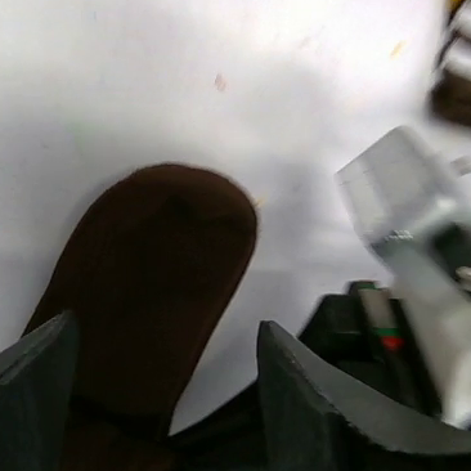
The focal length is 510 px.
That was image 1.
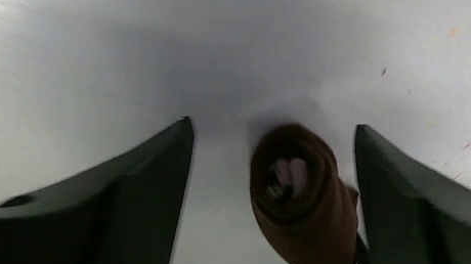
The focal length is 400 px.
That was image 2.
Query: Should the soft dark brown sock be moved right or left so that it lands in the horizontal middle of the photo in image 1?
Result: right
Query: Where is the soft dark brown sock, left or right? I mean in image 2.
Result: right
